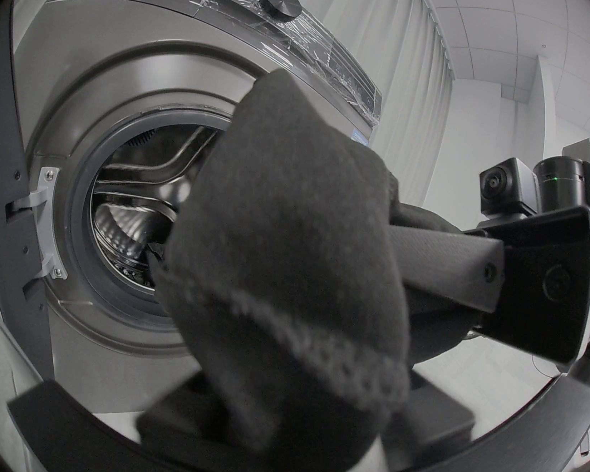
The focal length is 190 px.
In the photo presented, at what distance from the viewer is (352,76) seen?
9.90 inches

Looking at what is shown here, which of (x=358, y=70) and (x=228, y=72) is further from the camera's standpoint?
(x=358, y=70)

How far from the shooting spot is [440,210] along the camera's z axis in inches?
75.12

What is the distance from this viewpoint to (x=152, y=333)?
0.767ft

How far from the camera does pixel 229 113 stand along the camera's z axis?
190 millimetres

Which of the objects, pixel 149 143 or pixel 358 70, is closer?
pixel 358 70

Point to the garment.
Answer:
(288,267)

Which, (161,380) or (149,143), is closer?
(161,380)

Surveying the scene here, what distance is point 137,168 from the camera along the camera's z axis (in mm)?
346

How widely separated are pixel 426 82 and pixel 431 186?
4.201 feet

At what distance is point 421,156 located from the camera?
5.060 ft

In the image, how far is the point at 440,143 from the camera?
1845 millimetres

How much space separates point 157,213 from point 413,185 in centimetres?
205.5

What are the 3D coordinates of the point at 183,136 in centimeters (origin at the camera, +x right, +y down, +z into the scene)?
(-27.5, -24.2, 37.9)

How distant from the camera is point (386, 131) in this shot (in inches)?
40.68

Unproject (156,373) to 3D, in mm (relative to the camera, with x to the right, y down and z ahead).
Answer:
(-265, 260, 253)

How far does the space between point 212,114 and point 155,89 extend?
70mm

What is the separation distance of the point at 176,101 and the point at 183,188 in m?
0.32
